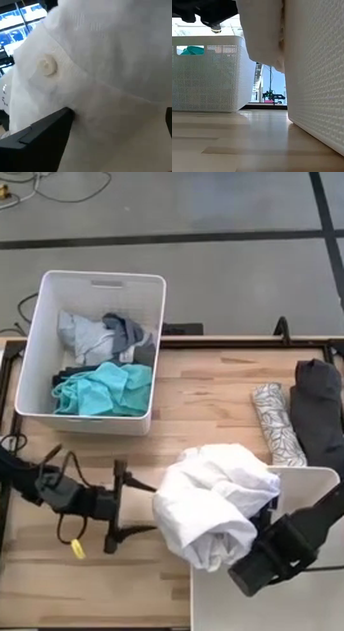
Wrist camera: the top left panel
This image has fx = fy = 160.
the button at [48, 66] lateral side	left
